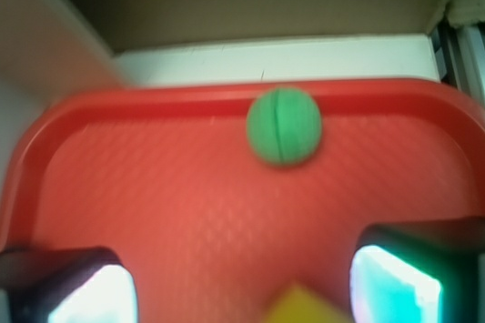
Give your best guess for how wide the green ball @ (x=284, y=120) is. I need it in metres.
0.041 m
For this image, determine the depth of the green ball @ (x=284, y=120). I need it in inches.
6.0 in
